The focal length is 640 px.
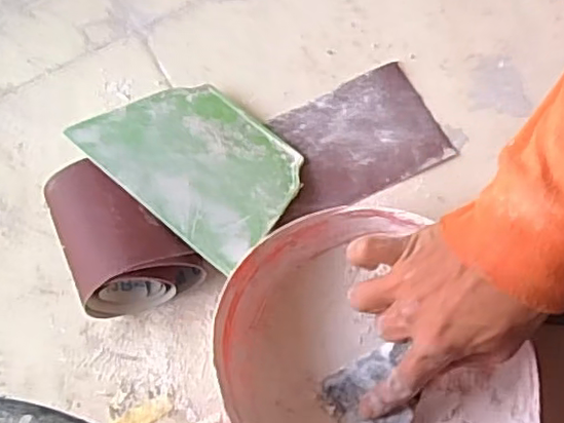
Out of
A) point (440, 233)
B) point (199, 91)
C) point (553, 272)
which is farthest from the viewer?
point (199, 91)

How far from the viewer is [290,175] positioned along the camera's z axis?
1.698 feet

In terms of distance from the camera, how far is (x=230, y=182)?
0.501 metres

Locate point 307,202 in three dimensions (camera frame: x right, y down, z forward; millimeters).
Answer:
(21, -7, 516)

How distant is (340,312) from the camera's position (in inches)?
19.23

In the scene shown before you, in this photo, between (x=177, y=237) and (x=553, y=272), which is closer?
(x=553, y=272)

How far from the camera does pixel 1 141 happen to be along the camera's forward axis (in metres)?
0.569

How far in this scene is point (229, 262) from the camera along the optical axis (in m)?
0.455

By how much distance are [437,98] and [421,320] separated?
24.1 cm

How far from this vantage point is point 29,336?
0.499 meters

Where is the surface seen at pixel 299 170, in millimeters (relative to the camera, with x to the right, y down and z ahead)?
(14, -33, 524)

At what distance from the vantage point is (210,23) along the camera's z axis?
0.600 m

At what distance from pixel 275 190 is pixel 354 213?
0.073 metres

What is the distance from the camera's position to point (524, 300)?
1.172 ft

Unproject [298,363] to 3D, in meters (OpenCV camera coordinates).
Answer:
(0.012, 0.113, 0.474)

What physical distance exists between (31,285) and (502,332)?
0.358 metres

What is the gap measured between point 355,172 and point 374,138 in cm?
3.5

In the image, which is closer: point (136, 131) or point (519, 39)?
point (136, 131)

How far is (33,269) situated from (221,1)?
0.298 metres

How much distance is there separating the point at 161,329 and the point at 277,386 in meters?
0.100

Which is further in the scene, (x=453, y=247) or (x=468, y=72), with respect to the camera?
(x=468, y=72)

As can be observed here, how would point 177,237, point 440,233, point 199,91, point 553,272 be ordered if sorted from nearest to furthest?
point 553,272 < point 440,233 < point 177,237 < point 199,91

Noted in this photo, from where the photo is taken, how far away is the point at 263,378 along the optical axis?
18.35 inches
